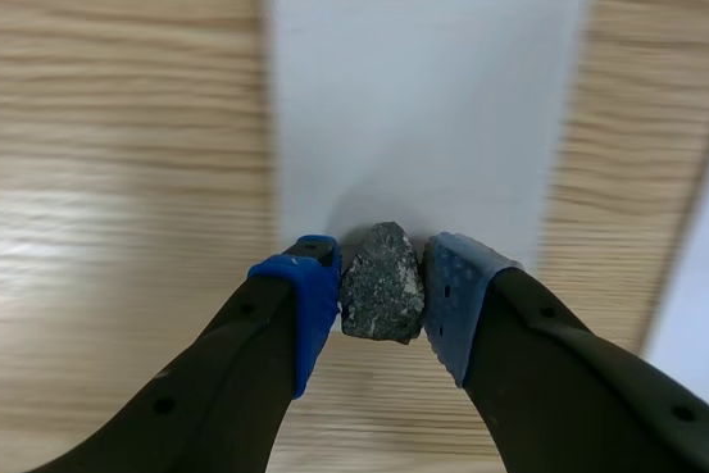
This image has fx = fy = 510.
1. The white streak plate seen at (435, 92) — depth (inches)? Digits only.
4.0
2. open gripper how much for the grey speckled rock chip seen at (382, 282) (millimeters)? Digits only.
21
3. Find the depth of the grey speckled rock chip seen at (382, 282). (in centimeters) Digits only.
12.7
